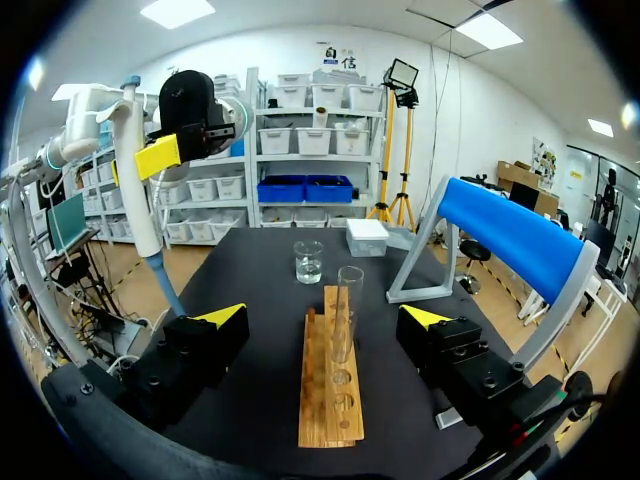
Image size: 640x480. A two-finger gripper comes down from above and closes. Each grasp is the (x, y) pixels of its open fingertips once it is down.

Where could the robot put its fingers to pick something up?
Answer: [[291, 264], [325, 265]]

